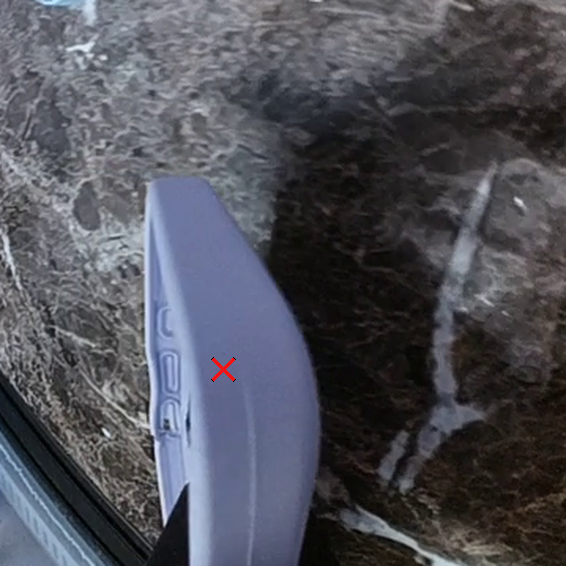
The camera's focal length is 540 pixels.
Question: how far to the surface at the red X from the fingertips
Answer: Distance is 5.2 cm.

